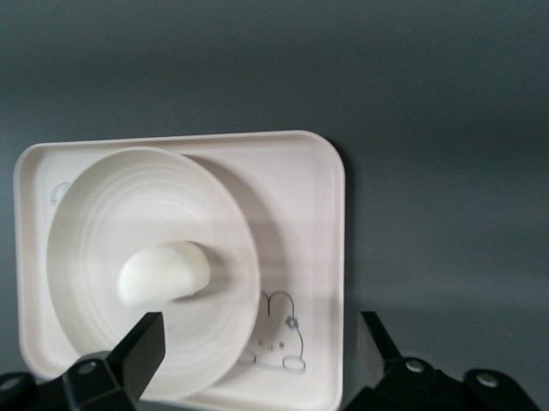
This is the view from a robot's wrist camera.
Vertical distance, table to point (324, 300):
0.0 cm
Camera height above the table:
25.2 cm
